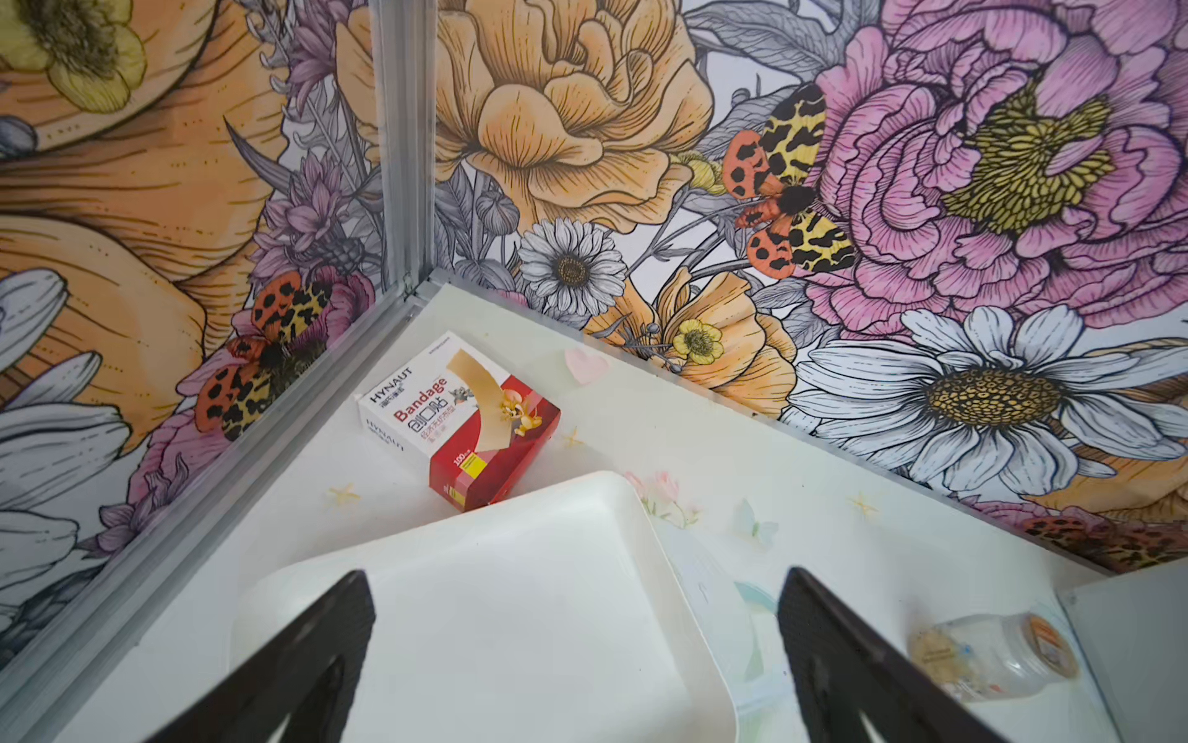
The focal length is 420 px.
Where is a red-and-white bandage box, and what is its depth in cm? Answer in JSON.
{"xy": [464, 421], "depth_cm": 33.9}
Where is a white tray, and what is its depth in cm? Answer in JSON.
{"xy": [538, 638], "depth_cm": 29.5}
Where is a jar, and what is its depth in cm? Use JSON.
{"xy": [987, 656], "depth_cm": 31.5}
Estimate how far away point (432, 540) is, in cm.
29.9
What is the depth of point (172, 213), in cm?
24.9
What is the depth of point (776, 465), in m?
0.46
